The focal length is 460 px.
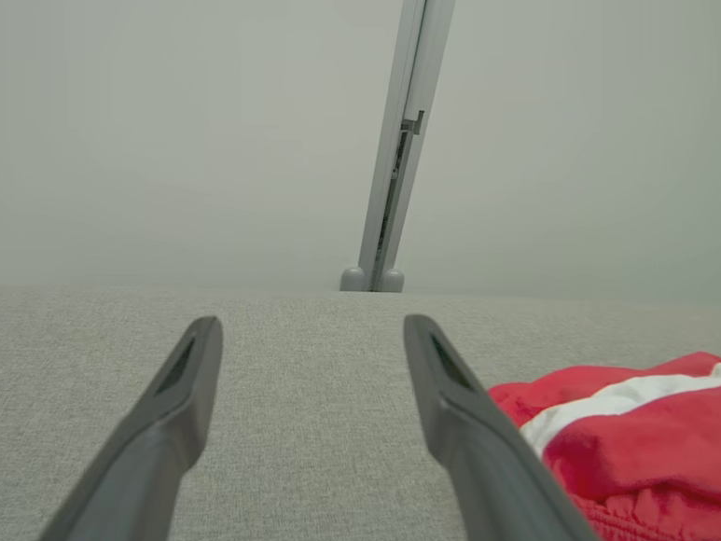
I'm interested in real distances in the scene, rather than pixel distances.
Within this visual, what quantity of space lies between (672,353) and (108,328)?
48.3 centimetres

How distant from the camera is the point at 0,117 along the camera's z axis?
1.974 ft

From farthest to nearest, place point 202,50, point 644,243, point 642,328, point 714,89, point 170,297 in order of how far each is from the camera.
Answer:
1. point 644,243
2. point 714,89
3. point 202,50
4. point 642,328
5. point 170,297

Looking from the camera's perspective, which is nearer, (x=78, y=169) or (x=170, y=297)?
(x=170, y=297)

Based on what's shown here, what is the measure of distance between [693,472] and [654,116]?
0.812 metres

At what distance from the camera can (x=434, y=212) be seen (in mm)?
802

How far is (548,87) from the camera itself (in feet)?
2.486

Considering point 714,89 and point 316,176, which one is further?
point 714,89

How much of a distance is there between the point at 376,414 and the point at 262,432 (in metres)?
0.072

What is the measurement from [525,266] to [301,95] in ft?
1.680

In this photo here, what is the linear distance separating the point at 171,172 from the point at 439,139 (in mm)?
424

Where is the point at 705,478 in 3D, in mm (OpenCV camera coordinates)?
(133, 80, 178)

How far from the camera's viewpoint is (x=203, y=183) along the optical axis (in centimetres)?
70.3

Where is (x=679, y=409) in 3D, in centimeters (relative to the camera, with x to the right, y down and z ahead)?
(14.3, 6.2, 21.0)

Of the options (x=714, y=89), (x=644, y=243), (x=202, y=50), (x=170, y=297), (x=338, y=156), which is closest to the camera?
(x=170, y=297)

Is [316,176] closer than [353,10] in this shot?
No

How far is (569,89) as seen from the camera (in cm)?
76.5

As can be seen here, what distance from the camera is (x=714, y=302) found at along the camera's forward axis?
103.7 cm

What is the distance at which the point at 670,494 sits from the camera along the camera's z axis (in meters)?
0.178

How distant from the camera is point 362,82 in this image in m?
0.695

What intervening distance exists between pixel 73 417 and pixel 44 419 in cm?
1.6

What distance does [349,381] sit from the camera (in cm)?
31.5

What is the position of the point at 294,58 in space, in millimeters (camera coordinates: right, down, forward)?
(-96, -304, 661)
